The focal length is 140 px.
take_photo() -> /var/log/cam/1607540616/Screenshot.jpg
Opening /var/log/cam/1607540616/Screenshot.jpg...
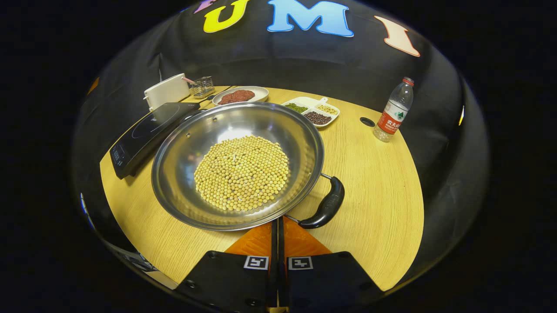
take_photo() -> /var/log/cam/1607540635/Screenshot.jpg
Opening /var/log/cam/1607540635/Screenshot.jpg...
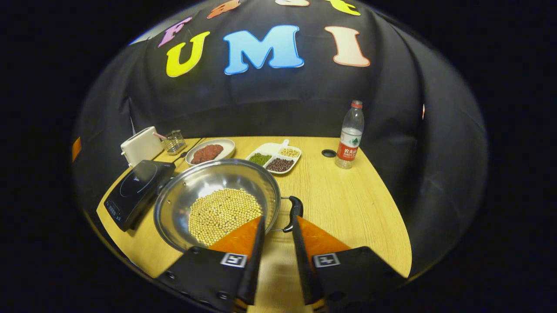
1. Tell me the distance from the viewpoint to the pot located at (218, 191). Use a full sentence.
The camera sees the pot located at (218, 191) at a depth of 33 centimetres.
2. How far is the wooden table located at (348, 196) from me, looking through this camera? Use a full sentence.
In camera coordinates, the wooden table located at (348, 196) has a depth of 31 centimetres.
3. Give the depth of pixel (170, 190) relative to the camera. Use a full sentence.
The photo places pixel (170, 190) at a depth of 25 centimetres.
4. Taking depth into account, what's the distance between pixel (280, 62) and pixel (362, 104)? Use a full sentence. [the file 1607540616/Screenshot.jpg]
Going straight from pixel (280, 62) to pixel (362, 104) covers 42 centimetres.
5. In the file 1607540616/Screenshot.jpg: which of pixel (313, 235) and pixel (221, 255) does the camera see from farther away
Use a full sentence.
As for pixel (313, 235) and pixel (221, 255), the farther away is pixel (313, 235).
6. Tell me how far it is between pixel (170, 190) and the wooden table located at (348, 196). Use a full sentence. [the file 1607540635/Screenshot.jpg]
The distance of pixel (170, 190) from the wooden table located at (348, 196) is about 43 centimetres.
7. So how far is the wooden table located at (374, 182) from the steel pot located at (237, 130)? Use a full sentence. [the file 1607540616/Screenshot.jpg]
The actual distance between the wooden table located at (374, 182) and the steel pot located at (237, 130) is close to 30 centimetres.
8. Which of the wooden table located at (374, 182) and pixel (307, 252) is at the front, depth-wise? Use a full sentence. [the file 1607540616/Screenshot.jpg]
Depth-wise, of the wooden table located at (374, 182) and pixel (307, 252), the nearer is pixel (307, 252).
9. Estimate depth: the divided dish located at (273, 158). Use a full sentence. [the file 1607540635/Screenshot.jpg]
As far as I can tell, the divided dish located at (273, 158) is 46 centimetres from the camera.
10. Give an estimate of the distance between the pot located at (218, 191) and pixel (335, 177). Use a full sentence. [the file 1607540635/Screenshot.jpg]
The actual distance between the pot located at (218, 191) and pixel (335, 177) is close to 32 centimetres.
